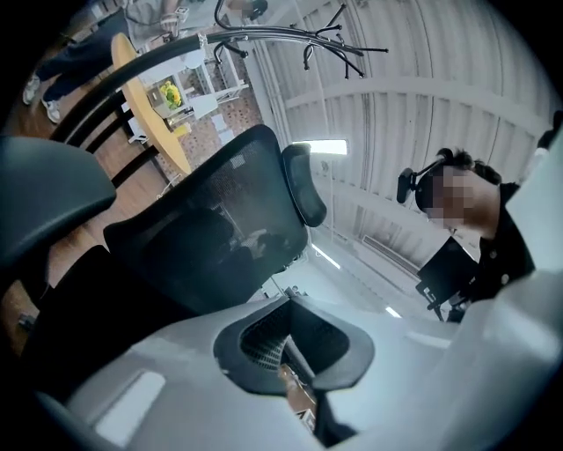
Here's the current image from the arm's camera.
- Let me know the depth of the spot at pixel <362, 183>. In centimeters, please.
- 201.4 centimeters
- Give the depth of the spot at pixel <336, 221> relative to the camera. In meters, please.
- 3.047 meters
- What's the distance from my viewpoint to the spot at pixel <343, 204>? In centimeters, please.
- 259.3 centimeters
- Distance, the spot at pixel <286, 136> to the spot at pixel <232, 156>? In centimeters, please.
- 262.1 centimeters
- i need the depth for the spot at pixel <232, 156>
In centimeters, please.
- 30.1 centimeters
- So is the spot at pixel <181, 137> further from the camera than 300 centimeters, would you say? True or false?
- false
